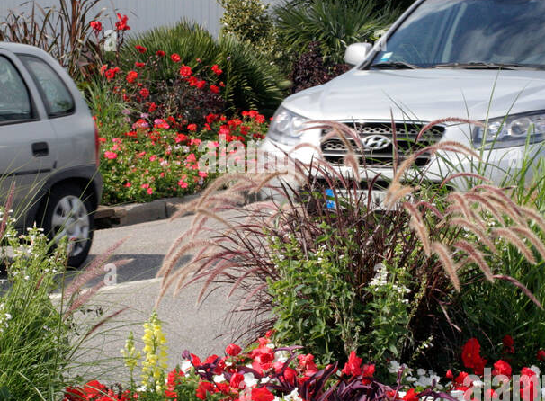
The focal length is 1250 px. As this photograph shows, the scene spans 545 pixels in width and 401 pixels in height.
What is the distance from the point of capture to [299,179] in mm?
5664

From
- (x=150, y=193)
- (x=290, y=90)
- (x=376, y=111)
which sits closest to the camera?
(x=376, y=111)

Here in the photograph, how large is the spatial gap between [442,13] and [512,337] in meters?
4.78

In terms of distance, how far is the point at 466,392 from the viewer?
5.24 metres

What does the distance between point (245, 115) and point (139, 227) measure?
3530mm

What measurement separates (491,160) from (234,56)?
37.6 ft

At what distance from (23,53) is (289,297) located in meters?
5.18

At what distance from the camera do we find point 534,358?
5.67 m

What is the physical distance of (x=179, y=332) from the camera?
7587mm

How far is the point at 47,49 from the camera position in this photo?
1591cm

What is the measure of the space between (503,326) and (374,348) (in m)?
0.73

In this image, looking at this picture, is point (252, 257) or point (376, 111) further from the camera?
point (376, 111)

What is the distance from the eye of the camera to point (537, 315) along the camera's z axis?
569 centimetres

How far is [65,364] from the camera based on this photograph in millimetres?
4333

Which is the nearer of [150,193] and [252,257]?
[252,257]

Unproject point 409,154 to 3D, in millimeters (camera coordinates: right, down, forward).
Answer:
(601, -203, 5479)

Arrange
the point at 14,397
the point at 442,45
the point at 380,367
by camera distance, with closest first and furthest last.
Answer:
the point at 14,397
the point at 380,367
the point at 442,45

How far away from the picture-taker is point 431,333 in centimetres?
554

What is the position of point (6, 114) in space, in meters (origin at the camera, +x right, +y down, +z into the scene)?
(-2.03, -0.66, 9.48)

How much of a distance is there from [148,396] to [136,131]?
943cm

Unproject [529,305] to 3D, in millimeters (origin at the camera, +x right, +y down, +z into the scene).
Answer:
(1185, 484, 5776)

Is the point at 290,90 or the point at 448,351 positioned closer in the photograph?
the point at 448,351

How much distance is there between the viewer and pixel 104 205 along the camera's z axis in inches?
498
